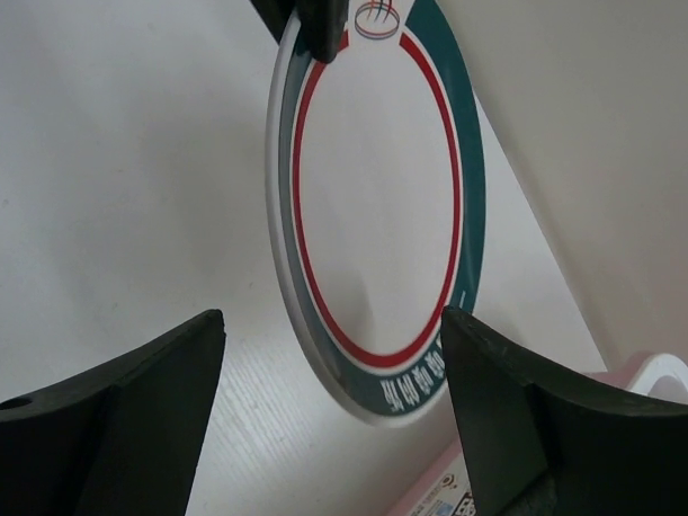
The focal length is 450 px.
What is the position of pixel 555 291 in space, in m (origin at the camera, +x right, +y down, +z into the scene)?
(0.248, 0.039, 0.516)

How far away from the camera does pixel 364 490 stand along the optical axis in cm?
36.2

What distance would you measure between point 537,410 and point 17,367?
300mm

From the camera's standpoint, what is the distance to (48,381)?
270 millimetres

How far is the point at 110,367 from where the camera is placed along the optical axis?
96mm

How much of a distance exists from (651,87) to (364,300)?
372mm

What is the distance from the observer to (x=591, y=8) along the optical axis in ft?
1.240

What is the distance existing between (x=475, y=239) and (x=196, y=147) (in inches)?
8.64

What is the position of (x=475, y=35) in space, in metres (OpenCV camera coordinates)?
(0.140, -0.236, 0.469)

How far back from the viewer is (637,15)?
14.02 inches

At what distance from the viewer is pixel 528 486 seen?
0.076 metres

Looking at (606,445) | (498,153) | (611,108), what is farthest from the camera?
(498,153)

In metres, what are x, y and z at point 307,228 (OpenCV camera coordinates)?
(-0.011, -0.009, 0.137)

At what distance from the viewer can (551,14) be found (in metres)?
0.403

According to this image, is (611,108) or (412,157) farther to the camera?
(611,108)

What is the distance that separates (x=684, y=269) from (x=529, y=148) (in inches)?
7.66

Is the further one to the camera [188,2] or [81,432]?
[188,2]

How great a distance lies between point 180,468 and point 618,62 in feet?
1.478

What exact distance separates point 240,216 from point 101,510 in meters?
0.279

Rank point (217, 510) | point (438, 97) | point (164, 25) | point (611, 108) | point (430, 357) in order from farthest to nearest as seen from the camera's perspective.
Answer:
point (611, 108) > point (164, 25) > point (217, 510) > point (438, 97) > point (430, 357)

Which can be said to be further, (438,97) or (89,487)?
(438,97)

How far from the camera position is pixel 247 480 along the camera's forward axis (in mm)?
318

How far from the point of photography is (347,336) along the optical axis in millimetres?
148
